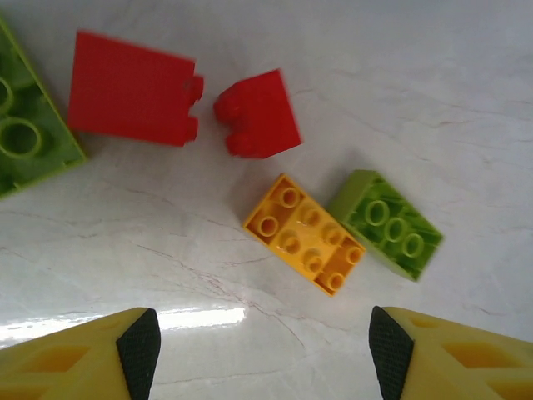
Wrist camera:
Q: Which should be considered closer to the gripper's fingertips, the small red brick near (256, 112) or the lime green brick near (385, 223)?
A: The small red brick.
Q: With a forward move of 5cm, do the fingertips end up beyond where they'd be level with the orange brick near (304, 233)?
A: No.
Q: Is the larger red block near (129, 87) to the left or right of the orange brick near (304, 233) in the image?
A: Left.
Q: Is the lime green brick near (385, 223) a place that the larger red block near (129, 87) reaches by moving closer to the camera or farther from the camera?
A: Farther.
Q: with the larger red block near (129, 87) as reference, is the lime green brick near (385, 223) up or down in the image
A: Down.
Q: Which direction on screen, down or up, brings the orange brick near (304, 233) to the small red brick near (256, 112)?
A: Up.
